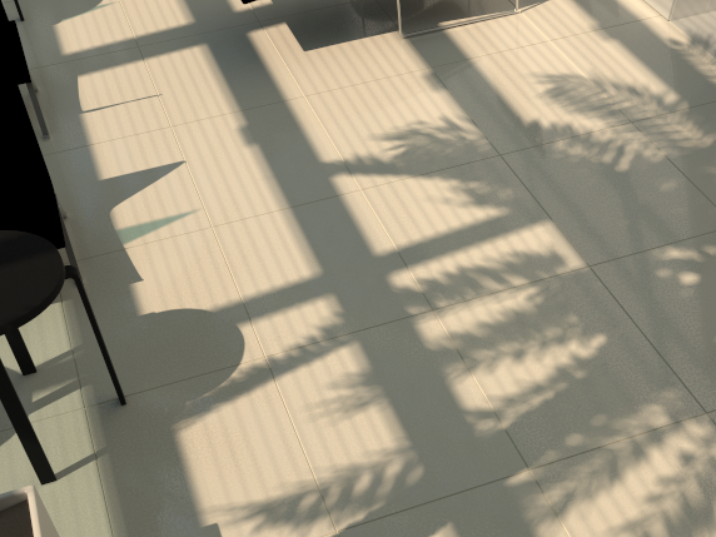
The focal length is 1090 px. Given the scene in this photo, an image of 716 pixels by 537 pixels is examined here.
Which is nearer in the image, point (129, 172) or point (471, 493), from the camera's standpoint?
point (471, 493)

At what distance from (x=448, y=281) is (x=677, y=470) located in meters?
1.61

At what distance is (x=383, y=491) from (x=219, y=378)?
105 centimetres

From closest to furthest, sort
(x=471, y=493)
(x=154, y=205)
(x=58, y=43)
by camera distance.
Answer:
(x=471, y=493), (x=154, y=205), (x=58, y=43)

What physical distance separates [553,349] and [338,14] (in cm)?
376

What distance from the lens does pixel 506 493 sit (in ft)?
13.9

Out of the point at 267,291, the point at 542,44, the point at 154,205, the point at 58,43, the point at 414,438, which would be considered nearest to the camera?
the point at 414,438

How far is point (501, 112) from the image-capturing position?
6.65 meters

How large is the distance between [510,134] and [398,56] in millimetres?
1212

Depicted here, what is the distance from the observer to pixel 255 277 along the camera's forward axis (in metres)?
5.58

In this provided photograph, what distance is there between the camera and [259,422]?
473 centimetres

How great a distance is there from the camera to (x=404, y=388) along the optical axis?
15.8ft

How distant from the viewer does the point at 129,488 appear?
4.50m

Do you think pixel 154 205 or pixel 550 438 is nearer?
pixel 550 438

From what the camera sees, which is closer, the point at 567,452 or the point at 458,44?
the point at 567,452

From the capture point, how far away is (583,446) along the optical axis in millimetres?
4400

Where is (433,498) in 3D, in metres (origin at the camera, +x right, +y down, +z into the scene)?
(0.30, 0.91, 4.26)

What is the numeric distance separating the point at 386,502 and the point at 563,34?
412 centimetres

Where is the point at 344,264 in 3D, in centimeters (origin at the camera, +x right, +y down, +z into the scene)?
(-6, -1, 559)

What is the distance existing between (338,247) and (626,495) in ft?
7.11

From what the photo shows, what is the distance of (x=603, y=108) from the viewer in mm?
6571

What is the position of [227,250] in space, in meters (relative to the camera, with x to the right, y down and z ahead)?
(-0.66, -0.08, 5.78)

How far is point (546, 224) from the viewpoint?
569cm
